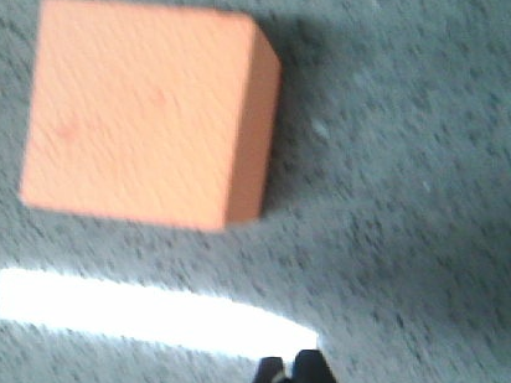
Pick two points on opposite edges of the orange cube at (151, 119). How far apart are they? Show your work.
True size ≈ 5.9 cm
Opposite edges: (140, 220), (165, 6)
Size in the image = √((165 - 140)² + (220 - 6)²) = 215 px
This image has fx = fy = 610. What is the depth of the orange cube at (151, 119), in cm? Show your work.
Distance = focal length × true size / size in the image = 610 × 5.9 / 215 = 16.7 cm
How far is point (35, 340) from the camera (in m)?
0.24
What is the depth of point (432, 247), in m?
0.22
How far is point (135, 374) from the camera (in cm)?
23.6
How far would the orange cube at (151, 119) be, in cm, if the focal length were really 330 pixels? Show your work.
Distance = focal length × true size / size in the image = 330 × 5.9 / 215 = 9.1 cm
